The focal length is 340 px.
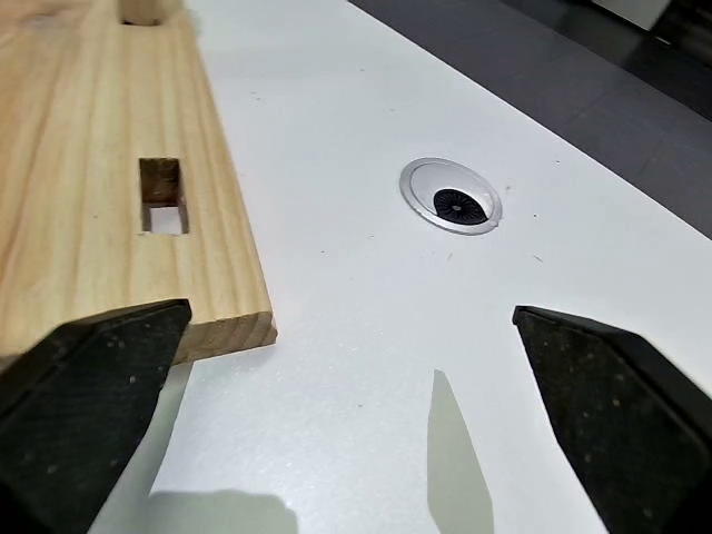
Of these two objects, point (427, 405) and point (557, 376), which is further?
point (427, 405)

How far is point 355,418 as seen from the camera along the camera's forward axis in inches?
4.94

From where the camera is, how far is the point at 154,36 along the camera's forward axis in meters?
0.202

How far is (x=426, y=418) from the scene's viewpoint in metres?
0.131

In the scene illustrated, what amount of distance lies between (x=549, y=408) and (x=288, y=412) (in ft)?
0.272

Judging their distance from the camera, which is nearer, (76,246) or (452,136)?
(76,246)

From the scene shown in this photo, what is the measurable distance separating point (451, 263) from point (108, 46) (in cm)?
22.6

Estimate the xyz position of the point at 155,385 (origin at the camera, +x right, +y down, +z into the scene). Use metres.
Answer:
(-0.049, 0.024, 0.083)

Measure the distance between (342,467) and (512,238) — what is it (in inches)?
6.16

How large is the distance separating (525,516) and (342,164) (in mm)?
187

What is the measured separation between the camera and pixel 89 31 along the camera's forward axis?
0.191 meters

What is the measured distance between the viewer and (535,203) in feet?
0.729

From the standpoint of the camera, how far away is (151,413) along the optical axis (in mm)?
82

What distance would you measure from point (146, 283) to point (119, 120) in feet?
0.307

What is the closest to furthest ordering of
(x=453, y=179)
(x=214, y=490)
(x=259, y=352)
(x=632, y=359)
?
(x=632, y=359) < (x=214, y=490) < (x=259, y=352) < (x=453, y=179)

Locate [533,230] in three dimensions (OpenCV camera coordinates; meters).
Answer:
(0.109, -0.035, 0.207)

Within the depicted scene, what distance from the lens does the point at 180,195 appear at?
0.150m

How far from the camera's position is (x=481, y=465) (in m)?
0.124

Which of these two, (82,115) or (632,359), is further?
(82,115)

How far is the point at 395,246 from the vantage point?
176mm

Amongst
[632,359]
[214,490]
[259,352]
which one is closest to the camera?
[632,359]

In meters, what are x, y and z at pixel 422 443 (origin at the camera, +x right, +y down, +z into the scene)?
(0.025, 0.058, 0.125)

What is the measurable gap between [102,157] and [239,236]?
0.069 metres
